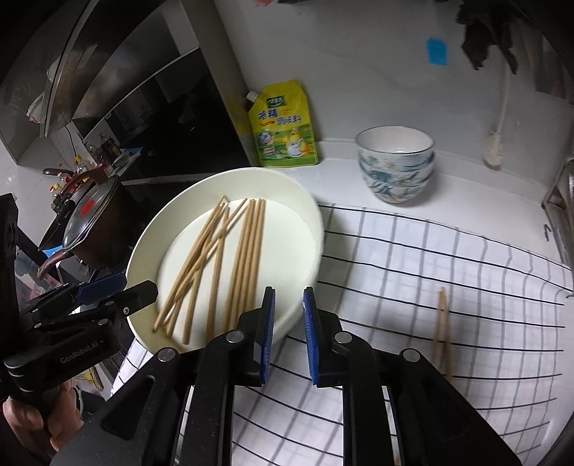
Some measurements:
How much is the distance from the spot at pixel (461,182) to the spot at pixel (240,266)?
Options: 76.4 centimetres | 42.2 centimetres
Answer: 42.2 centimetres
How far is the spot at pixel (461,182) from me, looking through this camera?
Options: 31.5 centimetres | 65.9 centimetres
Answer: 31.5 centimetres
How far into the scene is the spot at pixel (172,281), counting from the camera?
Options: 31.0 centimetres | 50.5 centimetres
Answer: 31.0 centimetres
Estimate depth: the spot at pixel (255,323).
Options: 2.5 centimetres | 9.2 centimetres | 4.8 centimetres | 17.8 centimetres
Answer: 9.2 centimetres
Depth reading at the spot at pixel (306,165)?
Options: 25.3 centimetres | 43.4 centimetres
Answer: 43.4 centimetres
